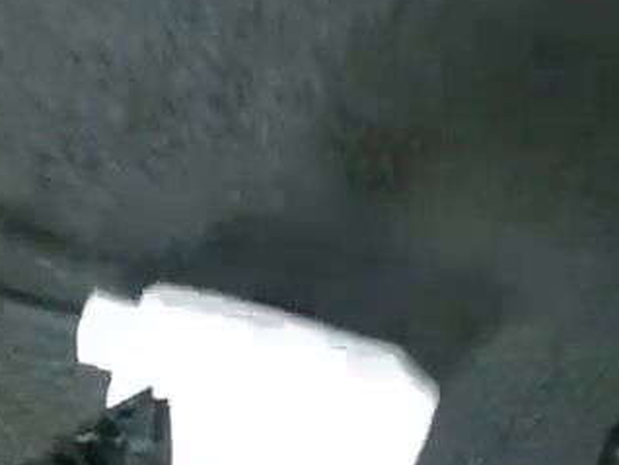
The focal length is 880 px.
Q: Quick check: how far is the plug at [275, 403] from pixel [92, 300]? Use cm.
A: 3.8 centimeters.
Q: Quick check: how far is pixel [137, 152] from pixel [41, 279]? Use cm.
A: 3.1 centimeters.
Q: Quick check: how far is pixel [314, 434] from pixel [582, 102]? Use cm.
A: 6.6 centimeters.
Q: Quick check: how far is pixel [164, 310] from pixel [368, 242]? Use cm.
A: 3.6 centimeters.
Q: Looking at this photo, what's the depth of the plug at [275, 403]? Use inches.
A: 5.6 inches.
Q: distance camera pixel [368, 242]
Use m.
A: 0.148 meters.
